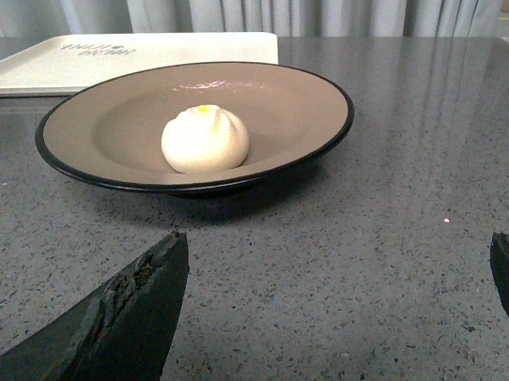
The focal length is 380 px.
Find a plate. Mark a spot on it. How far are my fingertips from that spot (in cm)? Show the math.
Where the fingertips would meet: pixel (330, 244), depth ~ 10.0 cm
Plate: pixel (99, 137), depth ~ 27.9 cm
Forward = object depth - fingertip depth = 27.9 - 10.0 = 17.9 cm
Right of the fingertips ~ -15.9 cm
Down from the fingertips ~ -4.0 cm
Straight-line distance = sqrt(forward**2 + right**2 + down**2) = sqrt(17.9**2 + (-15.9)**2 + (-4.0)**2) = 24.3 cm
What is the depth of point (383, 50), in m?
0.618
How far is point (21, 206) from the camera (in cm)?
25.5
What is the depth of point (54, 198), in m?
0.263
